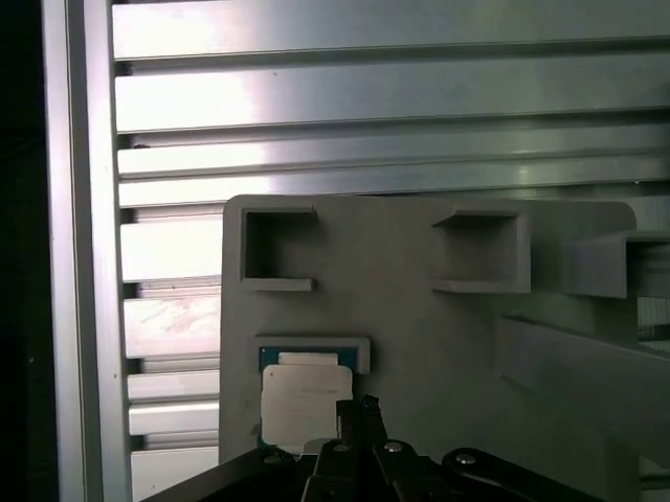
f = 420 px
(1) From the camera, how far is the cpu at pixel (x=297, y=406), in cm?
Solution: It's 19.6cm away.
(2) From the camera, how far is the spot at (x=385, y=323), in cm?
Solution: It's 21.4cm away.
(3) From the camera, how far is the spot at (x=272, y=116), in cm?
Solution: It's 22.2cm away.
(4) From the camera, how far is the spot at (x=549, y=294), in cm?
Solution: It's 21.6cm away.
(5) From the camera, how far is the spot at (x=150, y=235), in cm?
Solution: It's 21.9cm away.
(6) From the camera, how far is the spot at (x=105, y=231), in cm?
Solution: It's 21.9cm away.
